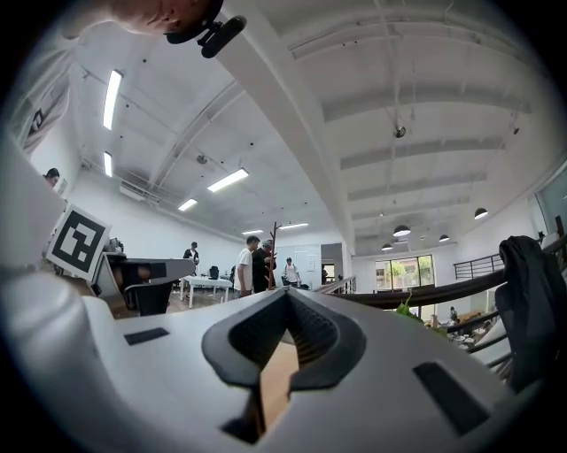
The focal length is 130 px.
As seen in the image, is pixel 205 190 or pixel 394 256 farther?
pixel 394 256

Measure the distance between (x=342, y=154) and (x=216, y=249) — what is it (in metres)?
6.726

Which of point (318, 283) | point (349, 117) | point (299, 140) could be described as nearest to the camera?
point (299, 140)

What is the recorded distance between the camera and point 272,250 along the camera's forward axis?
1.537 metres

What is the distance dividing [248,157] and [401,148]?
381.9cm

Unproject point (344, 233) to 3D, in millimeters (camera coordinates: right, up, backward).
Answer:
(1636, -223, -3578)

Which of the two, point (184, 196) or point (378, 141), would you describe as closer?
point (378, 141)

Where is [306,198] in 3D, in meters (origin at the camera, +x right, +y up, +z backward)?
(0.779, 0.982, -4.843)

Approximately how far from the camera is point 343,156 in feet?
9.815

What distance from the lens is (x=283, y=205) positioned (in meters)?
5.432

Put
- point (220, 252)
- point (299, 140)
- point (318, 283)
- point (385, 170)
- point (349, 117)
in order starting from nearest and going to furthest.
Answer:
1. point (299, 140)
2. point (349, 117)
3. point (385, 170)
4. point (318, 283)
5. point (220, 252)

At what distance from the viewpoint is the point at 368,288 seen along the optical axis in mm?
6060

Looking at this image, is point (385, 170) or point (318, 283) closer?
point (385, 170)

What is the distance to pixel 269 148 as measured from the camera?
285.6 cm

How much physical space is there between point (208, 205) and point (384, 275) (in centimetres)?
947.0

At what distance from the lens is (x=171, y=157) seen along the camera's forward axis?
2665mm

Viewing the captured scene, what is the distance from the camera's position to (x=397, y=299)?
0.511m

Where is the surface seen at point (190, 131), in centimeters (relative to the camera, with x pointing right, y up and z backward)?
(-195.4, 192.0, -205.1)

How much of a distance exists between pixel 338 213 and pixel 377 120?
2.098 m

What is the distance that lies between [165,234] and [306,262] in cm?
641.6

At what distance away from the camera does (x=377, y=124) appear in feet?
6.621

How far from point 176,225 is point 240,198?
3358 mm

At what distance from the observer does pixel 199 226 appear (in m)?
5.936
